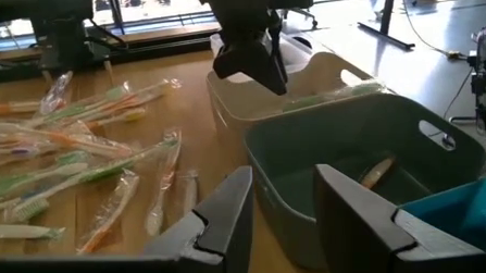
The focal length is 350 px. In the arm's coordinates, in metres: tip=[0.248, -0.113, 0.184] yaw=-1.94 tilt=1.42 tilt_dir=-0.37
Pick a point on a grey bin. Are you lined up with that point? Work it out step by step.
Grey bin: at (357, 154)
Spot straight below the gripper: below the picture
Error right in the picture ≈ 0.108 m
Error up in the picture ≈ 0.264 m
Picture right, in the arm's axes = (cos(yaw), sin(yaw)) = (cos(-1.94), sin(-1.94)) = (-0.361, -0.933)
Picture up, in the arm's axes = (-sin(yaw), cos(yaw)) = (0.933, -0.361)
Move = error right × picture right + error up × picture up = 0.108 × (-0.361, -0.933) + 0.264 × (0.933, -0.361) = (0.207, -0.196) m
Target = tip + move = (0.248, -0.113) + (0.207, -0.196) = (0.455, -0.309) m
Distance to move = √(0.207² + (-0.196)²) = 0.285 m
Lined up (within 0.02 m)? 0.285 ≥ 0.02, so no
